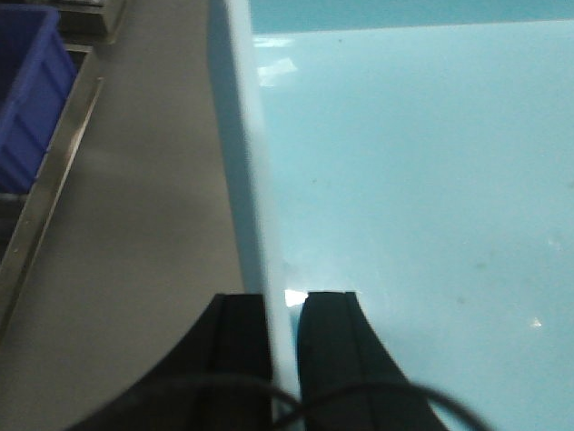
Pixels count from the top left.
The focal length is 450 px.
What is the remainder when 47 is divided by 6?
The remainder is 5.
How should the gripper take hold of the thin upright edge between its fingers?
Close gently, with one finger on each side.
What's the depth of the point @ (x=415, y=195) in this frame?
8.0in
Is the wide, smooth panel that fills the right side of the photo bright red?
No, it is light blue.
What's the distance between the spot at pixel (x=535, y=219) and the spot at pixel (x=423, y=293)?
2.6in
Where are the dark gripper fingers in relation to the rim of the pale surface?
The dark gripper fingers are on either side of the rim, near the bottom of the view.
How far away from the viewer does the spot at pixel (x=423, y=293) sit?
7.7in
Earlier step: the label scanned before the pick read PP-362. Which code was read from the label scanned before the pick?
The code read from the label was PP-362.
